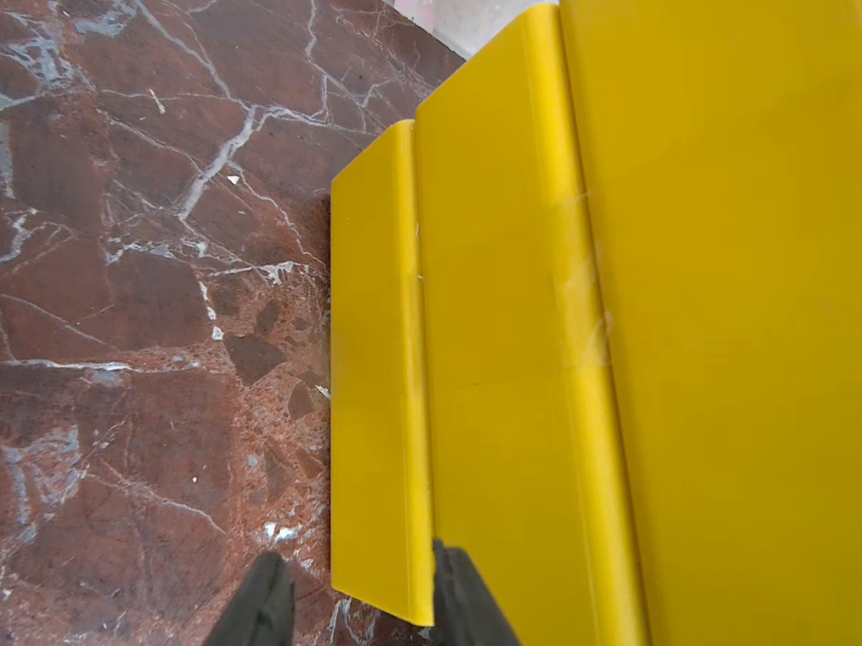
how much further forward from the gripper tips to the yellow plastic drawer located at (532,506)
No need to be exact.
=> 4 cm
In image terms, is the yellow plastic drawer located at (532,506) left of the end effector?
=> Nope
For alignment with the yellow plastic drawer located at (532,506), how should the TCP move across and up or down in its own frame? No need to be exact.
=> Right by 5 cm; down by 2 cm
